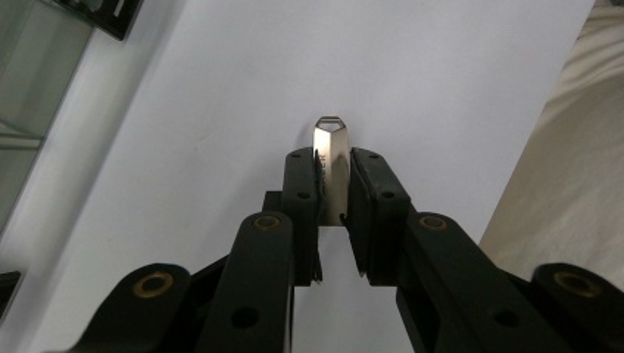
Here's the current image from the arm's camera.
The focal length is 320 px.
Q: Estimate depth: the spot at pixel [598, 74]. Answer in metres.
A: 0.189 metres.
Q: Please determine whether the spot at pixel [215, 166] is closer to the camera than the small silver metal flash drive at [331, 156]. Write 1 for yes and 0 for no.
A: 0
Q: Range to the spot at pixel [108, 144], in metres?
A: 0.119 metres.
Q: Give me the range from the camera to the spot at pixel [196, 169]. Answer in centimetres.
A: 12.2 centimetres.
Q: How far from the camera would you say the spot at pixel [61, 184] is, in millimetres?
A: 118 millimetres.
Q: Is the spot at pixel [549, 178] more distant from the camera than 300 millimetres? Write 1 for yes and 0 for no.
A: 0
